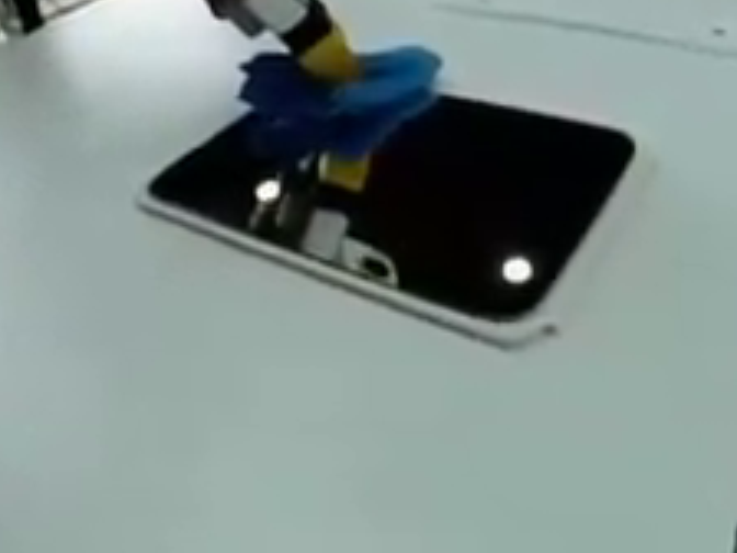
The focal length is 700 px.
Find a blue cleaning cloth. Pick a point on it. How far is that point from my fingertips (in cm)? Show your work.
Where the fingertips would meet: pixel (356, 495), depth ~ 12.8 cm
Blue cleaning cloth: pixel (307, 116), depth ~ 38.9 cm
Ahead = object depth - fingertip depth = 38.9 - 12.8 = 26.1 cm
Right of the fingertips ~ -0.6 cm
Down from the fingertips ~ -10.9 cm
Straight-line distance = sqrt(ahead**2 + right**2 + down**2) = sqrt(26.1**2 + (-0.6)**2 + (-10.9)**2) = 28.3 cm
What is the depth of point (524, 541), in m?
0.18
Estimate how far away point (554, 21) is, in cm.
48.3
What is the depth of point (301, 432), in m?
0.23
